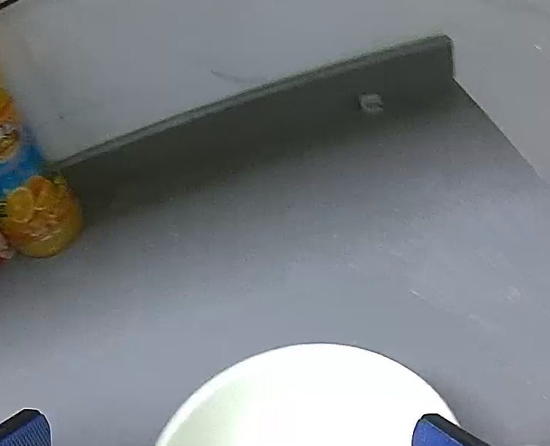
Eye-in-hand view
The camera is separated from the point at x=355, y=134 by 53.8cm.
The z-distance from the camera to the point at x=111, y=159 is 55.4cm.
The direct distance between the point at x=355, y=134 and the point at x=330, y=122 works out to 3.5cm.
